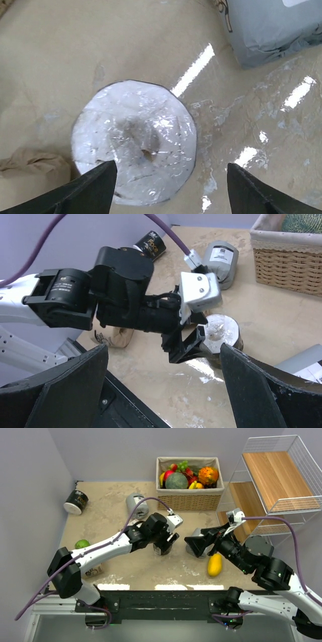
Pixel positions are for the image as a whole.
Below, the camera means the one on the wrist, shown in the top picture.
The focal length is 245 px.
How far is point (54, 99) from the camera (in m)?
0.30
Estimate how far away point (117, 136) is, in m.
0.19
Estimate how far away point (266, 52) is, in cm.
20.7
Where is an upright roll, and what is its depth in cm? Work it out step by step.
Position in the image: (134, 142)
Endpoints: (88, 102), (184, 182)
Apparent span = sqrt((184 - 88)**2 + (182 - 102)**2) = 125 px
True span ~ 9.8 cm
Depth = focal length * true span / apparent span = 245 * 9.8 / 125 = 19.2 cm
